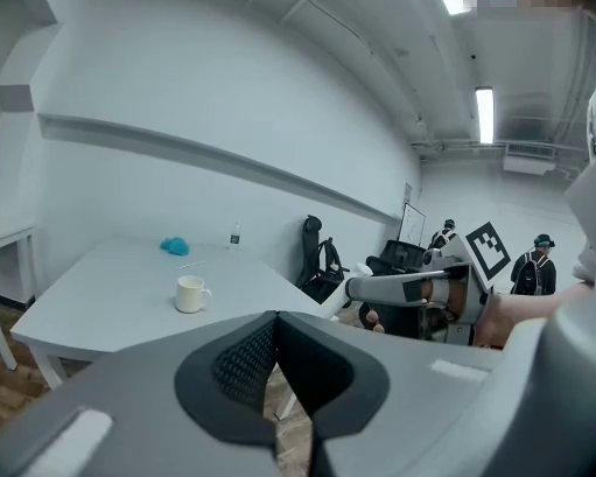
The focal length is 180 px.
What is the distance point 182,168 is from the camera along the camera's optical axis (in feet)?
3.636

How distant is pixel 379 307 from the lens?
216 mm

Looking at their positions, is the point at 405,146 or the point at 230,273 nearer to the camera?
the point at 230,273

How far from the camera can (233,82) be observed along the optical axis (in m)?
1.048

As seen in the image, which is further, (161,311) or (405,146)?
(405,146)

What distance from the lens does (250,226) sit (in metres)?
1.563

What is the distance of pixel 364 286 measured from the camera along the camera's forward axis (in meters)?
0.190

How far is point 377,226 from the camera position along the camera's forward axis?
2925 millimetres

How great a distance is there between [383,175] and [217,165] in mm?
2383

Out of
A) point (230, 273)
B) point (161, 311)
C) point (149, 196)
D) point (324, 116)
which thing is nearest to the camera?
point (161, 311)

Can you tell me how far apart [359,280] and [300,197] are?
1711 millimetres

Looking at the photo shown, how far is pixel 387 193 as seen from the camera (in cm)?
271.7

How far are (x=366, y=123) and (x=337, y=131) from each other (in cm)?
69.0

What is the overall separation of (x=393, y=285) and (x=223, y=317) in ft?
1.644

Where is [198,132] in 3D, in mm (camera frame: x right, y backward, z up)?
(-687, -1005, 759)

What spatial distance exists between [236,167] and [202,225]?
57.2cm

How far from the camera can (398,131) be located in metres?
2.664

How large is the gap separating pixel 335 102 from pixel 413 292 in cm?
226.1

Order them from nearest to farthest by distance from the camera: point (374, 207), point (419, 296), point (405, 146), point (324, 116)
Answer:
point (419, 296) → point (324, 116) → point (374, 207) → point (405, 146)

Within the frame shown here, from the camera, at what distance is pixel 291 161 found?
153.2 cm

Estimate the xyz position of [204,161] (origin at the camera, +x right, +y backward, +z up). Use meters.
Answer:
(-0.728, -1.198, 0.614)

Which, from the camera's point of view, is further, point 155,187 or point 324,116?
point 324,116

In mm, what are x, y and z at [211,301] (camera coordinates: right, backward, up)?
(-300, -560, -228)
